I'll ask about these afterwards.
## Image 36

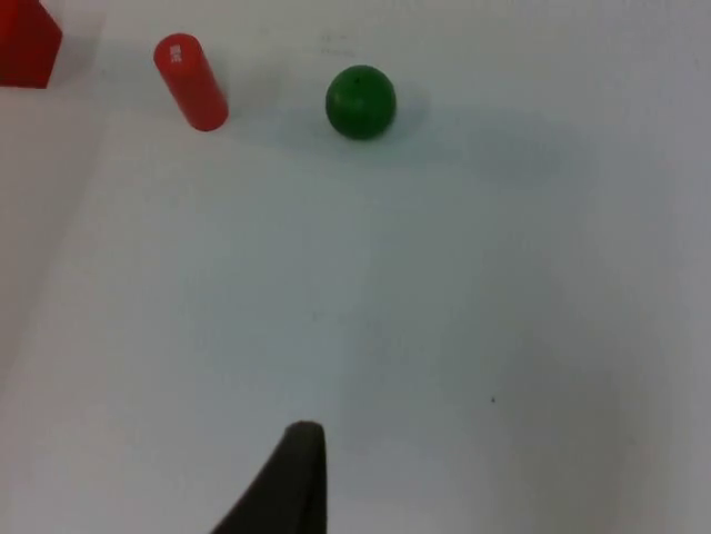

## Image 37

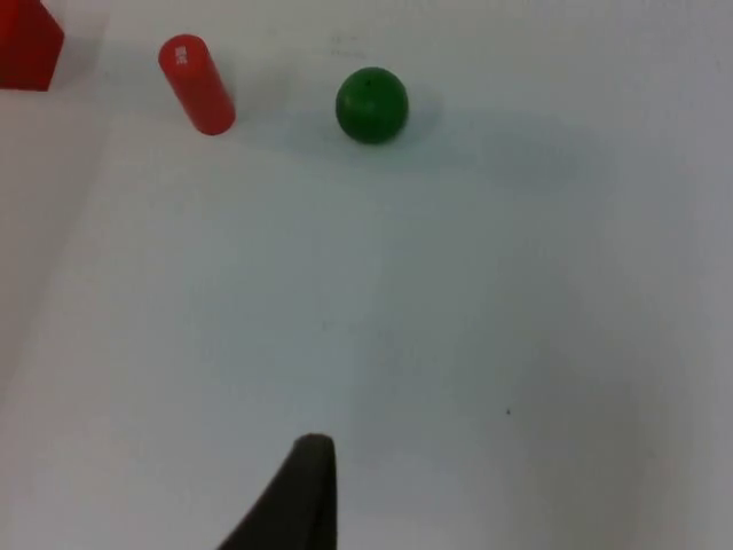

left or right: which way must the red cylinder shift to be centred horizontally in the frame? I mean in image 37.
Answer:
right
